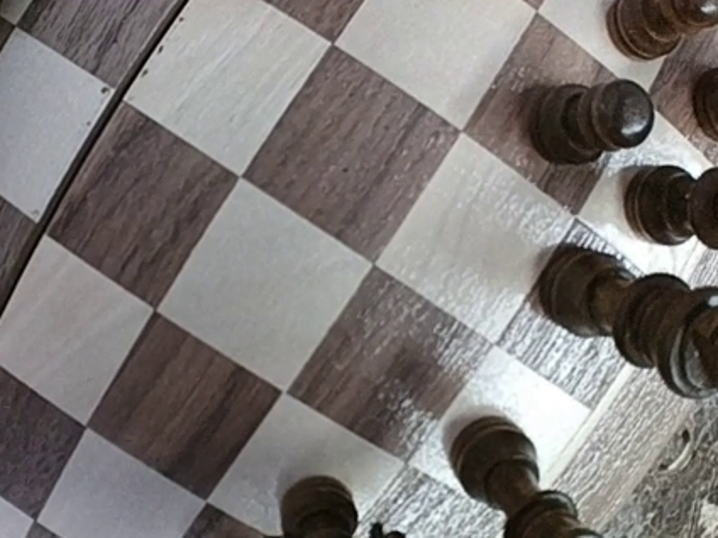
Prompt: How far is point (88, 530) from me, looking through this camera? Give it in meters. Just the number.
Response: 0.112

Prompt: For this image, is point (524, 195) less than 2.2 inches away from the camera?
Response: No.

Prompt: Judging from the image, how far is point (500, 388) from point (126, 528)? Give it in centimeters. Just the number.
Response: 8.7

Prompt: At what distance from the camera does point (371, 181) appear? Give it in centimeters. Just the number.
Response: 10.8

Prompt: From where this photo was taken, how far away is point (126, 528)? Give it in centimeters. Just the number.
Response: 11.3

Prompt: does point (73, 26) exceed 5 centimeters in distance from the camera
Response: Yes.

